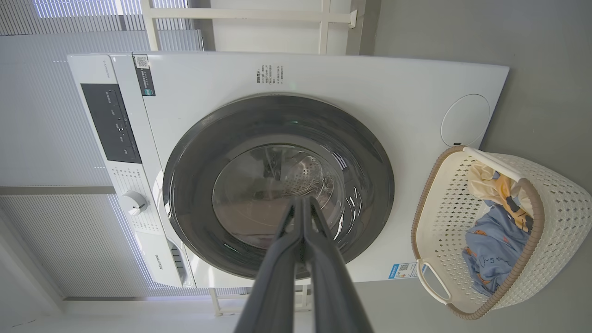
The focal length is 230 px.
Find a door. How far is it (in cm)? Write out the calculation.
Position in the image: (194, 185)
Opposite edges: (169, 202), (389, 162)
Span in the image = sqrt((389 - 169)^2 + (202 - 162)^2) = 224 px
Physical span ≈ 41.6 cm
Depth = focal length * physical span / span in the image = 230 * 41.6 / 224 = 42.7 cm
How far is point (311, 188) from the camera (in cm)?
52.9
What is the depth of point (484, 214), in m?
0.47
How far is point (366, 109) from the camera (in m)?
0.41
